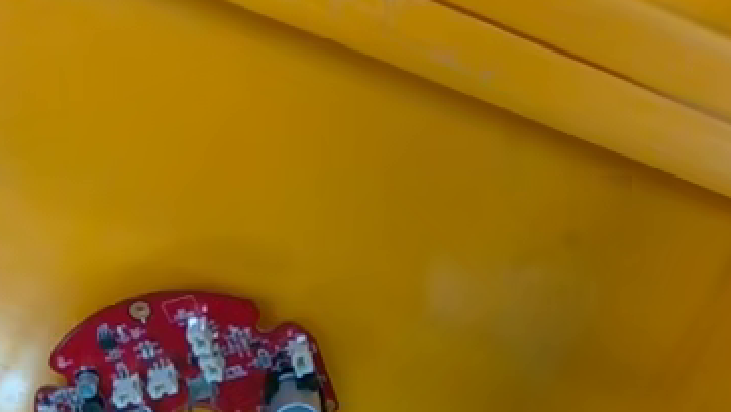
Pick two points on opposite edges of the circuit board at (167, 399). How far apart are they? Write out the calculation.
Real size ≈ 9.4 cm
Opposite edges: (35, 399), (336, 399)
Size in pixels = 336 − 35 = 301 px
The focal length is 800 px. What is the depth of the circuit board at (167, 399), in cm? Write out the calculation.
Distance from the camera = focal length × real size / size in pixels = 800 × 9.4 / 301 = 25.0 cm
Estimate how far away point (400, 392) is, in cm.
26.3
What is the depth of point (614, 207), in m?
0.245
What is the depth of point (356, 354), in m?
0.258
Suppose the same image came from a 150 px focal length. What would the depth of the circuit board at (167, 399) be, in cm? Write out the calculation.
Distance from the camera = focal length × real size / size in pixels = 150 × 9.4 / 301 = 4.7 cm
